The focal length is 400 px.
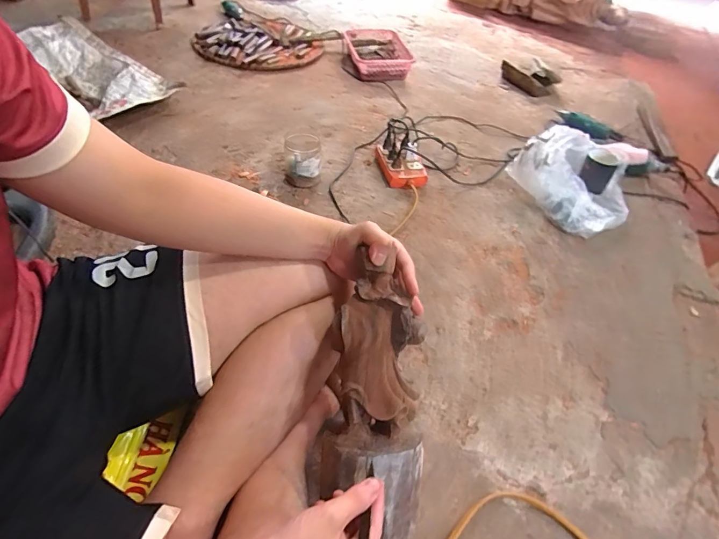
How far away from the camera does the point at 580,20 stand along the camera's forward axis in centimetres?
196.8

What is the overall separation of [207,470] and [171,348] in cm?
14.9

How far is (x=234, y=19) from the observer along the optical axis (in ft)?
5.07

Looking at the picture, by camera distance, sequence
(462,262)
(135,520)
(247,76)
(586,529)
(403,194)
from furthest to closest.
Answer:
(247,76) → (403,194) → (462,262) → (586,529) → (135,520)

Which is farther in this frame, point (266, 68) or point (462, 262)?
point (266, 68)

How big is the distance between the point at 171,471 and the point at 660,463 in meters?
0.70

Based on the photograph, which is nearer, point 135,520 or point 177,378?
point 135,520

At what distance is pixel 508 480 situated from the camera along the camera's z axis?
0.59 meters

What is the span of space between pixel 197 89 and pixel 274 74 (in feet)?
0.90

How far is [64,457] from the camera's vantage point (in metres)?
0.41

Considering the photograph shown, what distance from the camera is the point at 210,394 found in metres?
0.49

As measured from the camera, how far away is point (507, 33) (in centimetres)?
187.9

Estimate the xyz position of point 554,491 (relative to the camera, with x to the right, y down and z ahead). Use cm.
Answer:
(28.5, 32.4, 57.8)

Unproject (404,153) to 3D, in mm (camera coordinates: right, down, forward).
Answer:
(117, -303, 1036)

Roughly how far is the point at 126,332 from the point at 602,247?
966mm

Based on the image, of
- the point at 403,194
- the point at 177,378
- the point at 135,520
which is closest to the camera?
the point at 135,520

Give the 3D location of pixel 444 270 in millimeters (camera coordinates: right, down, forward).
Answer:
(183, 3, 857)

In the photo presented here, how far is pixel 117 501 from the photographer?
0.41 metres

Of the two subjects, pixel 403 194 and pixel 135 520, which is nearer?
pixel 135 520

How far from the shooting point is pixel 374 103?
4.450ft

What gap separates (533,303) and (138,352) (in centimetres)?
72.2

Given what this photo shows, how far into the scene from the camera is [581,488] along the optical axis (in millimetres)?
582

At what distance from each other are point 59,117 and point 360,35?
1498 mm
